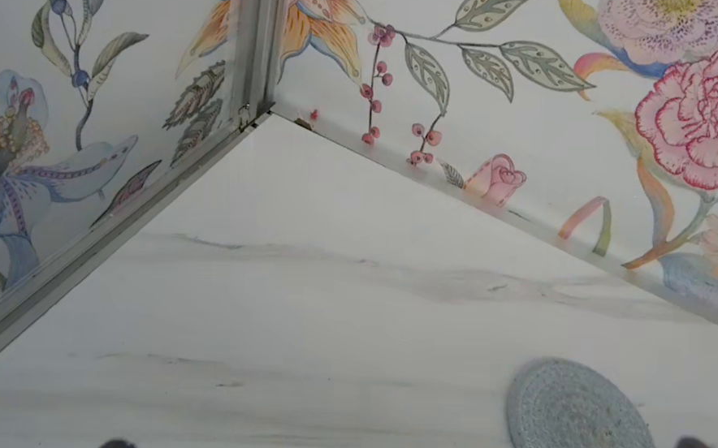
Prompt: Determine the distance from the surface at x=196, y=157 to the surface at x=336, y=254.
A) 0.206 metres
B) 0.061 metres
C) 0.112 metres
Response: A) 0.206 metres

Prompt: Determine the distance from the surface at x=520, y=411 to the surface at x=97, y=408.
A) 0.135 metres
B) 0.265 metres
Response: B) 0.265 metres

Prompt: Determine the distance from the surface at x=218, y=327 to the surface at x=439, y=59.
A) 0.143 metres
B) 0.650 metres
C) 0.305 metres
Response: C) 0.305 metres

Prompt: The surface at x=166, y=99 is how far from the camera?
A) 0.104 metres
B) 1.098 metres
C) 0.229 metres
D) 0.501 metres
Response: D) 0.501 metres

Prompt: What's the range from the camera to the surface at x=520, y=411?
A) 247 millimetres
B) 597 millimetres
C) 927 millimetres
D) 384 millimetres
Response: D) 384 millimetres

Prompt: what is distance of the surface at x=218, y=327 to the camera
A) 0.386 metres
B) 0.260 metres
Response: A) 0.386 metres

